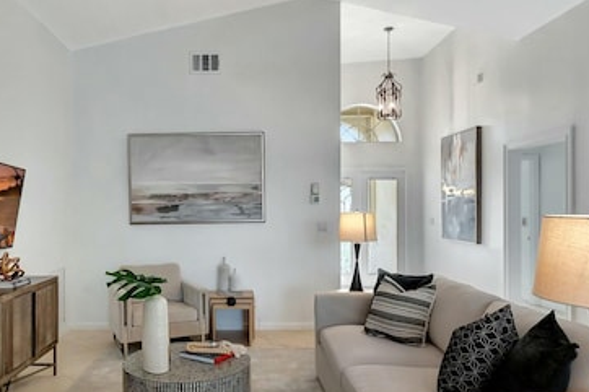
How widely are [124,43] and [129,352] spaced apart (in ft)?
11.0

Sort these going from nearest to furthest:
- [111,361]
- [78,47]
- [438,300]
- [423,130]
[438,300] → [111,361] → [78,47] → [423,130]

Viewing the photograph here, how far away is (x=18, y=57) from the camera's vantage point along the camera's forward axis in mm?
3836

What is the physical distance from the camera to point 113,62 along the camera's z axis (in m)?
5.18

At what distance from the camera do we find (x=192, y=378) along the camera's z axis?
239 cm

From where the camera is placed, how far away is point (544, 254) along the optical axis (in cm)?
157

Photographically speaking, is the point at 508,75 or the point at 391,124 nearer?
the point at 508,75

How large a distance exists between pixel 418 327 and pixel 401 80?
18.6 feet

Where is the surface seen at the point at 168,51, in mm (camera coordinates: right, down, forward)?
(-1445, -1630, 5262)

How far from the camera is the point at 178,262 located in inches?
203

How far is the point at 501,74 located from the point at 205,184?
3596 millimetres

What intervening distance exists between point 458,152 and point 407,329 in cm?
409

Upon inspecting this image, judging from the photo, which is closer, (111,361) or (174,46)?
(111,361)

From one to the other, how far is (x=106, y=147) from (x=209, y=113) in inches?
47.9

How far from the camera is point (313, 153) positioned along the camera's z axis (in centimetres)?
543

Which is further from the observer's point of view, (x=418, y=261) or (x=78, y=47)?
(x=418, y=261)

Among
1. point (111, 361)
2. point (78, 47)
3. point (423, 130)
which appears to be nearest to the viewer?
point (111, 361)

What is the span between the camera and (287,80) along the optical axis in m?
5.42

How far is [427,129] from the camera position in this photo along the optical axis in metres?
7.79

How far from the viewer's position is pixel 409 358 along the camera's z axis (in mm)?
2843

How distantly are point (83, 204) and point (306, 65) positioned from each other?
2.96m

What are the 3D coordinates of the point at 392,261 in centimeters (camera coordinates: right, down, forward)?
(157, 109, 803)

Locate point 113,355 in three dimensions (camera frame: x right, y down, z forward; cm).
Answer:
(-167, 146, 410)
